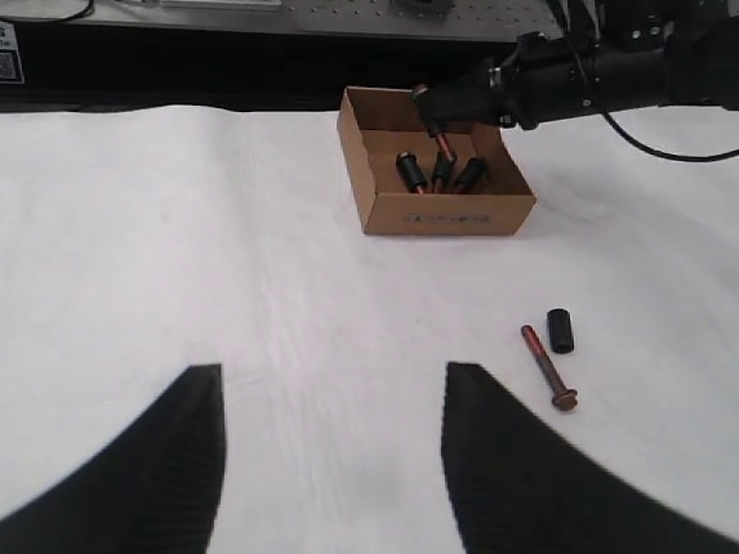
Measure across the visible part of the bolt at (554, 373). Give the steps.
True size ≈ 7.4 cm
Endpoints: (535, 330), (570, 409)
Size in pixels = √((570 − 535)² + (409 − 330)²) = 86 px
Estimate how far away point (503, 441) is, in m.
0.09
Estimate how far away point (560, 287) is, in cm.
58.1
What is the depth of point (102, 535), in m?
0.07
